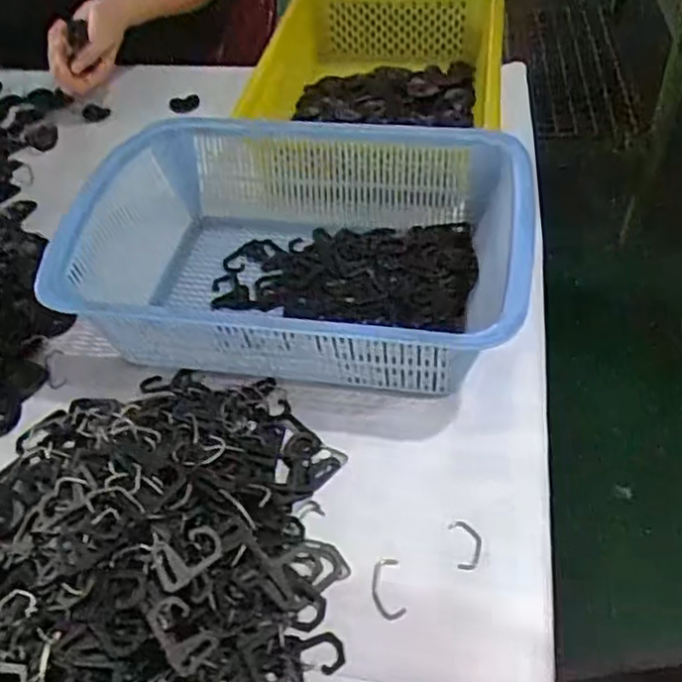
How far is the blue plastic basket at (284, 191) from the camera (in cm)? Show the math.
Edge pixels: (45, 246), (532, 269)
Actual size ≈ 40.5 cm
Apparent size = √((532 - 45)² + (269 - 246)²) = 488 px
Focal length ≈ 720 px
Distance from the camera = focal length · actual size / apparent size = 720 · 40.5 / 488 = 59.8 cm
